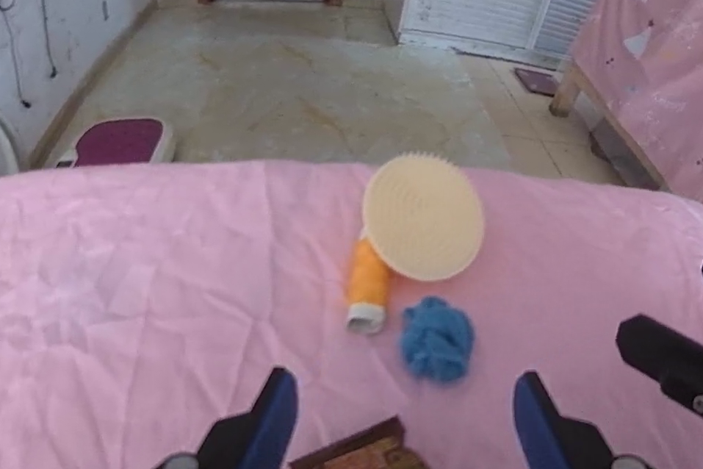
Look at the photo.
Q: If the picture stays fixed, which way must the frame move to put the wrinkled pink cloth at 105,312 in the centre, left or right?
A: left
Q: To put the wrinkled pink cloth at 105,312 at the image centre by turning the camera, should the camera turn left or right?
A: left
